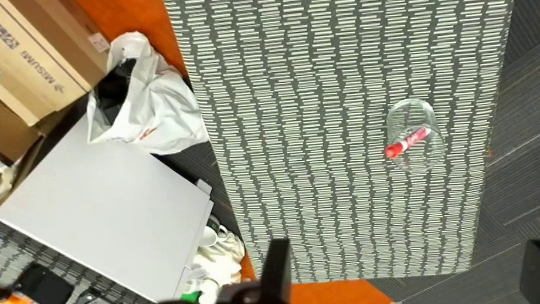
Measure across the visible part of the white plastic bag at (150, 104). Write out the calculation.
True size ≈ 26.4 cm
Opposite edges: (143, 148), (159, 54)
Apparent size = sqrt((159 - 143)^2 + (148 - 54)^2) = 95 px
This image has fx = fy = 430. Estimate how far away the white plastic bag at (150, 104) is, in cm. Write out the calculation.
Depth = focal length * true size / apparent size = 430 * 26.4 / 95 = 119.5 cm
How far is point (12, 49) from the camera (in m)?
1.028
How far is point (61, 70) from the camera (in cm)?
105.8
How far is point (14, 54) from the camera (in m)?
1.037
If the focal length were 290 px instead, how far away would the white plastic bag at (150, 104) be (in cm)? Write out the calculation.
Depth = focal length * true size / apparent size = 290 * 26.4 / 95 = 80.6 cm
